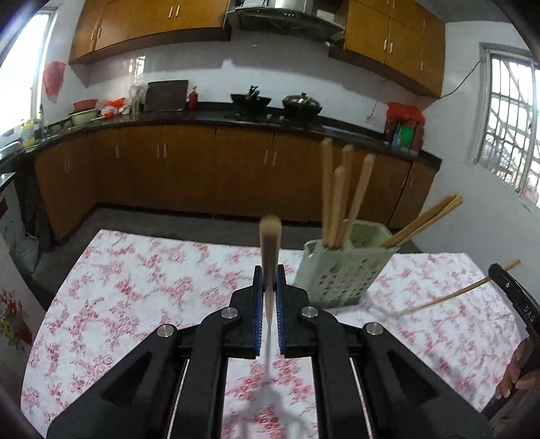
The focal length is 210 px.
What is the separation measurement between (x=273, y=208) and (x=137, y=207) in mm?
1185

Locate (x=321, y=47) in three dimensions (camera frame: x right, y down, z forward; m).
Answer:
(0.478, -1.563, 1.367)

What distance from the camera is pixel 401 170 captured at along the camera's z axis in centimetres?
144.5

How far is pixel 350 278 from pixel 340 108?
1888 millimetres

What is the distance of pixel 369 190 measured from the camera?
1.539 m

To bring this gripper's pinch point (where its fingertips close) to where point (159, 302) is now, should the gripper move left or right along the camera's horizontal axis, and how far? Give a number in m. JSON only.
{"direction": "left", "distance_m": 0.177}

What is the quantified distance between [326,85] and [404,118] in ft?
2.679

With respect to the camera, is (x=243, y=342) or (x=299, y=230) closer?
(x=243, y=342)

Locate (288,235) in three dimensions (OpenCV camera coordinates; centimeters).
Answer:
(14.4, 12.5, 156.3)

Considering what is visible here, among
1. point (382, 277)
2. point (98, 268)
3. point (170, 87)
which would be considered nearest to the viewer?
point (98, 268)

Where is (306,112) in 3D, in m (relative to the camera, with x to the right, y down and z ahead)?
(0.279, -0.799, 1.397)

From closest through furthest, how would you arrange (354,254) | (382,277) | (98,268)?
1. (354,254)
2. (98,268)
3. (382,277)

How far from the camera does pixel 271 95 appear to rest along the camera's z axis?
5.301 feet

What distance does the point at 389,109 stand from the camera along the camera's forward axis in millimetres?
1613

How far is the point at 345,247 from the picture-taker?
246mm

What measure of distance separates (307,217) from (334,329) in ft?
5.255

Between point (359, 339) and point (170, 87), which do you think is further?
point (170, 87)

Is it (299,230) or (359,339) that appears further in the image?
(299,230)

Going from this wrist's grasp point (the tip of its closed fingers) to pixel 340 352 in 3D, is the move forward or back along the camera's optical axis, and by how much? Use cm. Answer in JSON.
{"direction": "back", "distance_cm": 7.8}

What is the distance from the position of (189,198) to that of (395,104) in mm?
2133

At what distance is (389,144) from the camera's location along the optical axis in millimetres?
1699

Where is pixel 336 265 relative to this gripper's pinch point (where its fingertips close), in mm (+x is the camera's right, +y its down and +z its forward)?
(89, 26, 130)

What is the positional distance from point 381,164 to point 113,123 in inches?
81.58

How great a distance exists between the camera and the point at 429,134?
150.7cm

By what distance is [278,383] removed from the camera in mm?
209

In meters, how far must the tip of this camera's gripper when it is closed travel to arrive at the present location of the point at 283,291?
0.038

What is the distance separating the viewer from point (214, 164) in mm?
1355
